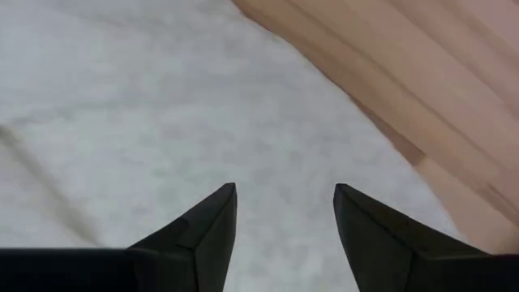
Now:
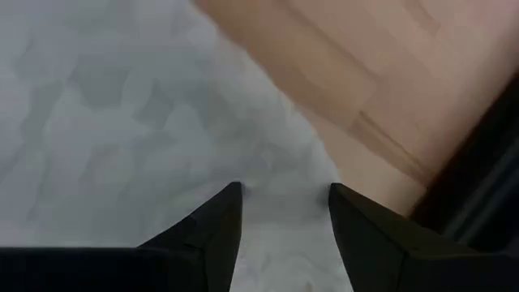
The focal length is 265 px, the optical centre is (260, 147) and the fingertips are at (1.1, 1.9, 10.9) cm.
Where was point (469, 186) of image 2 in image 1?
out of view
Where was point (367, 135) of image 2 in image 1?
[492, 198]
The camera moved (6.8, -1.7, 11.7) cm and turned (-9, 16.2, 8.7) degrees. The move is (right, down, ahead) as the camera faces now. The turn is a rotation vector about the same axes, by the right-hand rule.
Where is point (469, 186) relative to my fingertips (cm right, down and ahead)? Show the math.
In image 1: out of view, so can't triangulate
Depth by eye ≈ 13.0 cm
Right of the camera ≈ 10.4 cm
Down from the camera ≈ 2.0 cm
From the fingertips = (right, down, depth) − fingertips = (10.4, 2.0, 13.0) − (1.1, 1.9, 10.9) = (9.3, 0.1, 2.1) cm
Would the fingertips close on that exact spot? no
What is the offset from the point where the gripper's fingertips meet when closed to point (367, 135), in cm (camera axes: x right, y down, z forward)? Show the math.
In image 1: (492, 198)
Lens distortion: small, but the point shifts too little to triangulate reliably
Depth by eye ≈ 12.4 cm
Right of the camera = (x − centre x) × depth / focal length = (367 − 260) × 12.4 / 265 = 5.0 cm
Down from the camera = (y − centre y) × depth / focal length = (135 − 147) × 12.4 / 265 = -0.6 cm
From the fingertips = (right, down, depth) − fingertips = (5.0, -0.6, 12.4) − (1.1, 1.9, 10.9) = (3.9, -2.5, 1.5) cm
Would the fingertips close on that exact spot? no
